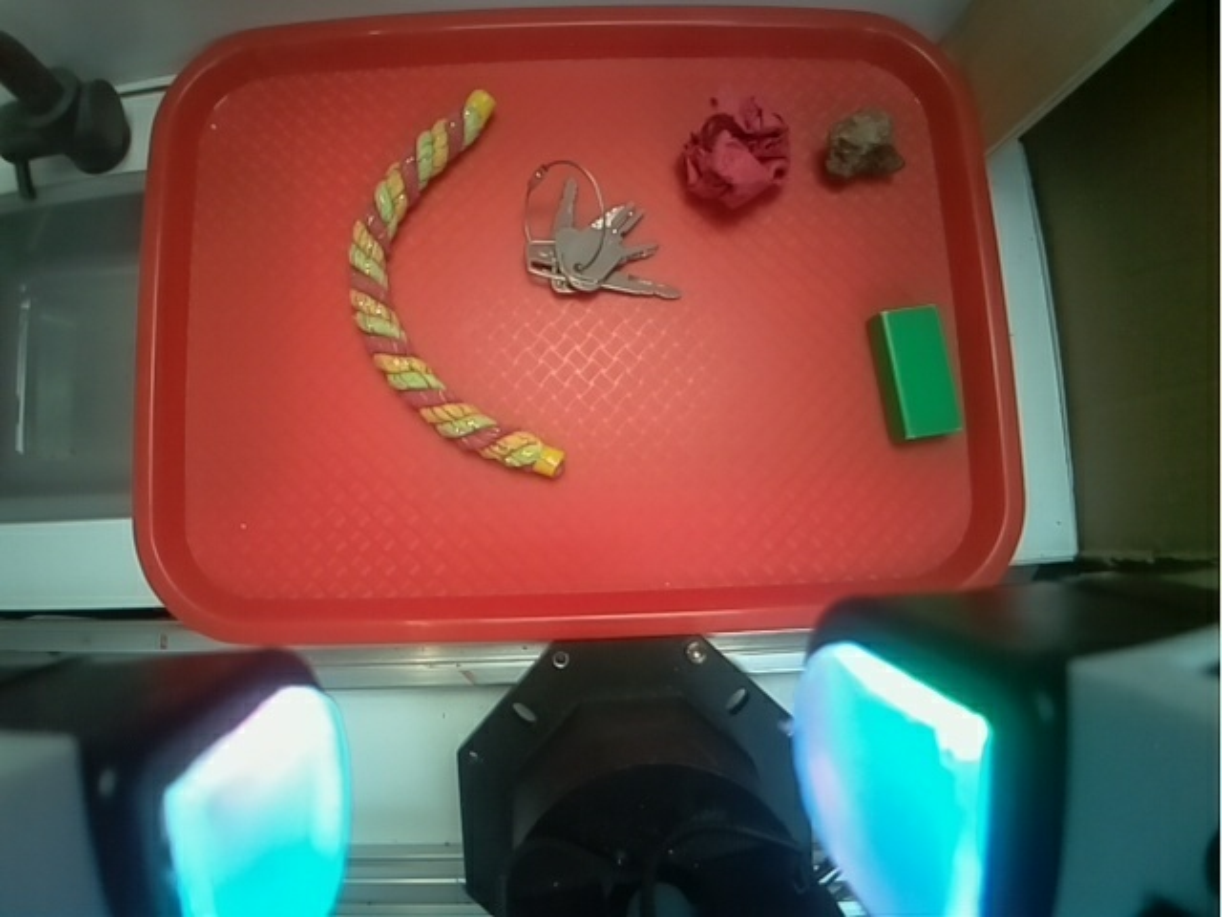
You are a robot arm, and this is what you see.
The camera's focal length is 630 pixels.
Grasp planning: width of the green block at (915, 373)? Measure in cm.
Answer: 3.4cm
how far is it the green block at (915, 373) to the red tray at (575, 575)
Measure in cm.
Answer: 18.4cm
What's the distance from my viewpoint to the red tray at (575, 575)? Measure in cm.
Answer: 29.1cm
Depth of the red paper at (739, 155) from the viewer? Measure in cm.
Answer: 27.2cm
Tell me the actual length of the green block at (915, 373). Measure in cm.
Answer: 6.1cm
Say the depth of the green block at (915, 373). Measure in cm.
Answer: 28.8cm
